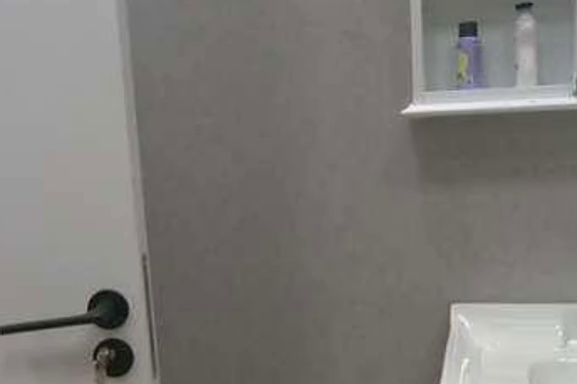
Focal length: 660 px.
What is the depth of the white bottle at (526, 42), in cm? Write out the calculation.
Physical span ≈ 14.5 cm
Opposite edges: (526, 2), (526, 86)
Apparent span = 86 − 2 = 84 px
Depth = focal length × physical span ÷ apparent span = 660 × 14.5 ÷ 84 = 113.9 cm
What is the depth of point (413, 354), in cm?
137.2
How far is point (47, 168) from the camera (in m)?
0.84
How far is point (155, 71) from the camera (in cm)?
137.1
